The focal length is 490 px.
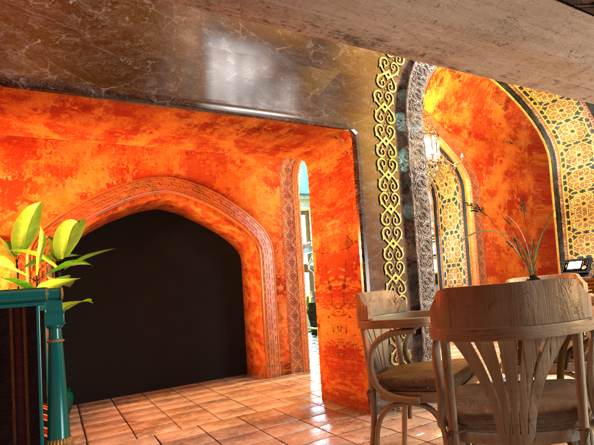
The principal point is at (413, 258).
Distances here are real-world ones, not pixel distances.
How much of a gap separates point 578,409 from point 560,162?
267 inches

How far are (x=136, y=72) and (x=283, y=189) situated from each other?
396cm

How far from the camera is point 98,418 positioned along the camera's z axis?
5.56m

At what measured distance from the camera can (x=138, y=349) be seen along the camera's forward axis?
23.0 feet

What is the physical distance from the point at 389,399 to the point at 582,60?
7.69ft

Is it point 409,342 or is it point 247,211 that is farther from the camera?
point 247,211

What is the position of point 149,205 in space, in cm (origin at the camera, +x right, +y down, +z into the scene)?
(-371, -73, 686)

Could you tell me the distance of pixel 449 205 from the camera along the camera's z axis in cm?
1035

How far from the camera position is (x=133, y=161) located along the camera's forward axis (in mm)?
6455

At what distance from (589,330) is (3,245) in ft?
20.9

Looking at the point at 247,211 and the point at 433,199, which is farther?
the point at 433,199

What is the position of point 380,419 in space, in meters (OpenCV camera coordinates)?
(-0.19, 0.94, 2.87)

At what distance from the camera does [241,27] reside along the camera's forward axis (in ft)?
13.7

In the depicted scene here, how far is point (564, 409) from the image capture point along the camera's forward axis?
1.91 m

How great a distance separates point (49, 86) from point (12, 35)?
0.36 metres

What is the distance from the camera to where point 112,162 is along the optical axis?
632 cm

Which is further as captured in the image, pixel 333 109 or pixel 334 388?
pixel 334 388

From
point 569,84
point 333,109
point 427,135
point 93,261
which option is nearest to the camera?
point 569,84

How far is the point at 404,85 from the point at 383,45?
2638 mm

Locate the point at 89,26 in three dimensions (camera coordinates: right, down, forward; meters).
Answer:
(-2.36, -1.65, 3.52)

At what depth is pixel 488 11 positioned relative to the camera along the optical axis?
2.45 metres

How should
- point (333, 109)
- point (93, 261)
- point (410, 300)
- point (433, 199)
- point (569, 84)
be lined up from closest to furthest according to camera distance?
1. point (569, 84)
2. point (333, 109)
3. point (410, 300)
4. point (93, 261)
5. point (433, 199)

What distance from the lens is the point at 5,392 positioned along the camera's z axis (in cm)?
218
